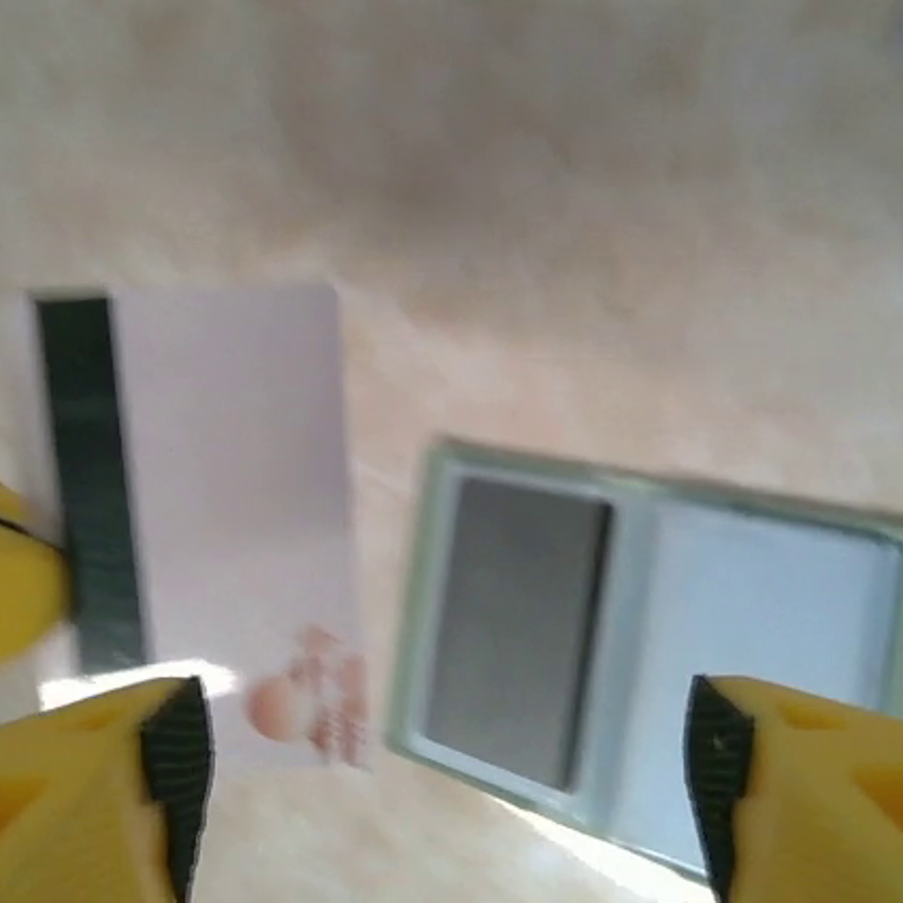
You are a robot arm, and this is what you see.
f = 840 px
Question: From the wrist camera, does the credit card at [222, 501] show up left or right of the gripper?
Answer: left

Question: How far must the end effector move forward until its tips are level with the credit card at [222, 501]? [m] No need to be exact.
Answer: 0.05 metres

